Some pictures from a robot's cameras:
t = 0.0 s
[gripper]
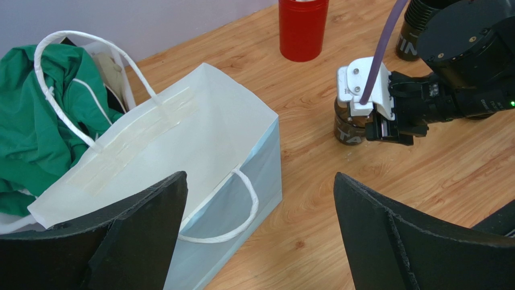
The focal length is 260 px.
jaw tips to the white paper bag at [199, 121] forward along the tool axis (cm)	15.9
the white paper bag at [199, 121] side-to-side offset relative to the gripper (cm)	left: 8.0
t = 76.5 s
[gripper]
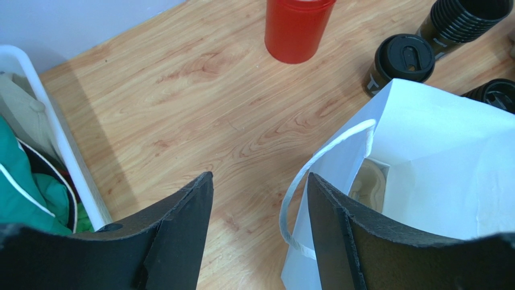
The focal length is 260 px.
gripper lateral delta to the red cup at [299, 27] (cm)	right: 5.6
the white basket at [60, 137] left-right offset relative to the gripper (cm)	left: 26.7
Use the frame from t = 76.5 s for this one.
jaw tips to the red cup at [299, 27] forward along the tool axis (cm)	31.3
